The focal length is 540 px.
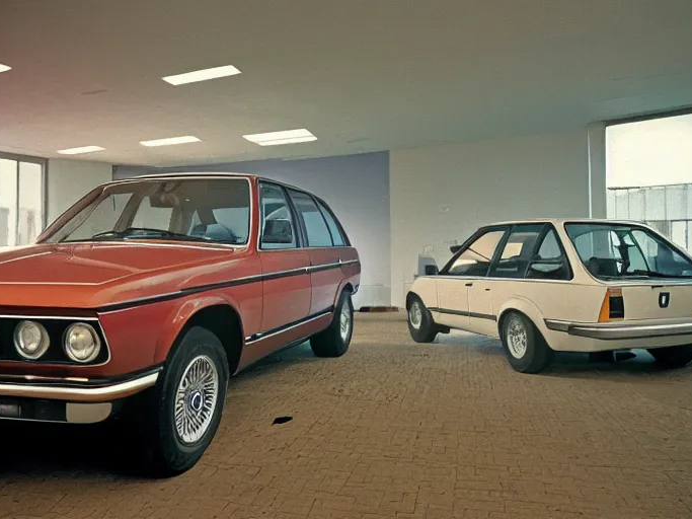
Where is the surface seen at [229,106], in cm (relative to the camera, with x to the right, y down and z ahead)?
(-207, -271, 965)

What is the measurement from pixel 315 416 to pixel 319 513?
1.48 m

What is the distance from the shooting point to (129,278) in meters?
2.57

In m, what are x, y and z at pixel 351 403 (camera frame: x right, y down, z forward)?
(0.04, 1.11, 4.19)

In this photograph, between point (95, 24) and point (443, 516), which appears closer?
point (443, 516)

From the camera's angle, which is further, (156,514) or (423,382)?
(423,382)

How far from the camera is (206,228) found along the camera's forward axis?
3.93m

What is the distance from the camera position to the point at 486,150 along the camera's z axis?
41.6 feet

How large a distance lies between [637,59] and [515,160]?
4965 mm

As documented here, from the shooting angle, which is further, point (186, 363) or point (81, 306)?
point (186, 363)

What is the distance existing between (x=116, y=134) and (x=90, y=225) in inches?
344

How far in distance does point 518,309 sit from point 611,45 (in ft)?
13.2

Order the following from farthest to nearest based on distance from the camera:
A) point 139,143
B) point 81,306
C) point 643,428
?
point 139,143
point 643,428
point 81,306

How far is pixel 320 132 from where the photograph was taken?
38.6ft

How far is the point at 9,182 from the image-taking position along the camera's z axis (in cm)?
1402

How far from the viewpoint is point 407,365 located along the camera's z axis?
5699mm

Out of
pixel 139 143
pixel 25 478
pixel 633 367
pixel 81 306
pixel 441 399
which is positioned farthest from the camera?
pixel 139 143

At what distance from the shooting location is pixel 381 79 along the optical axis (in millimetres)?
8215

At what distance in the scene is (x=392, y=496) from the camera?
8.42ft

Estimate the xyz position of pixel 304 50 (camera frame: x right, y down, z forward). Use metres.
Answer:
(-0.53, -2.68, 6.96)

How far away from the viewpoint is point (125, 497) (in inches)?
102

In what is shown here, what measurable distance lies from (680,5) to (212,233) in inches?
217

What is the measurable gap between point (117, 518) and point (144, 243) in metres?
1.68
